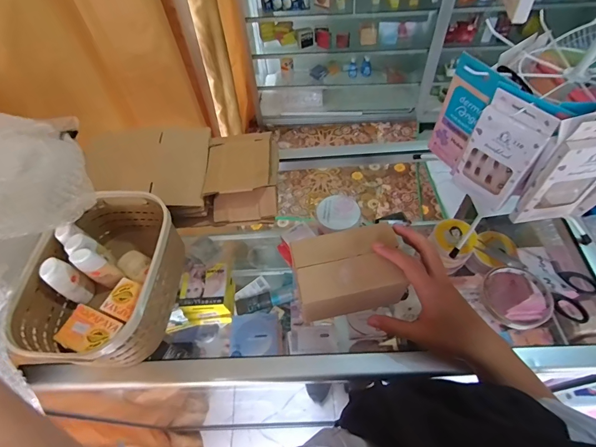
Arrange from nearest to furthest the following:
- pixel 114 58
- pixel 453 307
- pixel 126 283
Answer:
pixel 453 307 < pixel 126 283 < pixel 114 58

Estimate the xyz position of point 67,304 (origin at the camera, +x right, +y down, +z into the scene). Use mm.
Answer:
(-318, 112, 476)

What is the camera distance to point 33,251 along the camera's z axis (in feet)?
1.390

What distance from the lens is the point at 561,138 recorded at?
0.326 metres

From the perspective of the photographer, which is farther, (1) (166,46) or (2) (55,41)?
(1) (166,46)

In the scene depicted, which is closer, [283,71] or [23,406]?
[23,406]

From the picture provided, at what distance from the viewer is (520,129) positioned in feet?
1.132

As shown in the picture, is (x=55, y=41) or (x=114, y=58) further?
(x=114, y=58)

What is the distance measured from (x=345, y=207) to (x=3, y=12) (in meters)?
0.638

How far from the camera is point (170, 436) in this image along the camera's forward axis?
1.241 m

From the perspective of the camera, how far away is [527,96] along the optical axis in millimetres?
338

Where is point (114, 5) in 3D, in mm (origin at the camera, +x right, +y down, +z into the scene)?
(-348, -414, 652)

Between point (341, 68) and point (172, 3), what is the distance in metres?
1.197

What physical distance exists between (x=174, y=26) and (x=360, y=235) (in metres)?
0.766

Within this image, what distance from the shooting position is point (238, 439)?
1.259m

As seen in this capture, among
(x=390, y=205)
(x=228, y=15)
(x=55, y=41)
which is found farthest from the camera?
(x=390, y=205)

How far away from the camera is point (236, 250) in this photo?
1.601 meters

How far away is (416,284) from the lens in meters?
0.386

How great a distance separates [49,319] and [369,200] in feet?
5.051

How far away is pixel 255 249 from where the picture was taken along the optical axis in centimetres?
160.4

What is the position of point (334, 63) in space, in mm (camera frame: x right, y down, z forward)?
(192, -852, 1823)

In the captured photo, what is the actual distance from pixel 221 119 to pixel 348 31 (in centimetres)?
78.3

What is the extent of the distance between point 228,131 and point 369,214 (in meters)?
0.793
